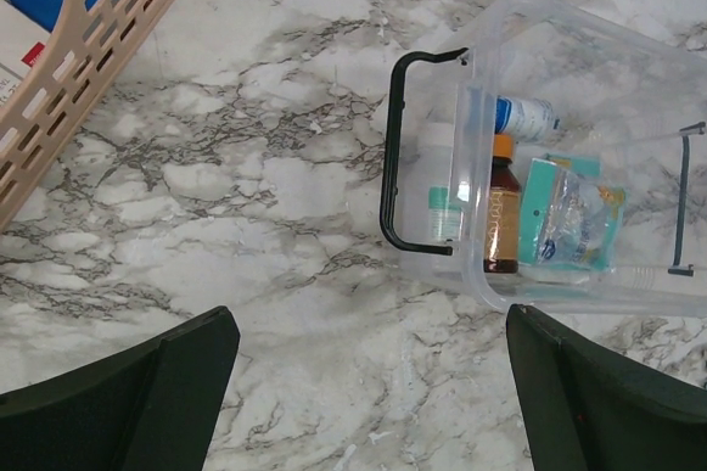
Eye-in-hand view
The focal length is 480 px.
How far ahead, along the approach direction, is the teal packet @ [572, 213] from the gripper fingers, in cm? Reply in plain English.
Roughly 17.5 cm ahead of the tips.
How far do I shift left or right to line up with the brown bottle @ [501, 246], in cm? Reply in plain English.
It comes to 8.3 cm to the right.
Check: the teal packet @ [572, 213] lies to the left of the end effector?
No.
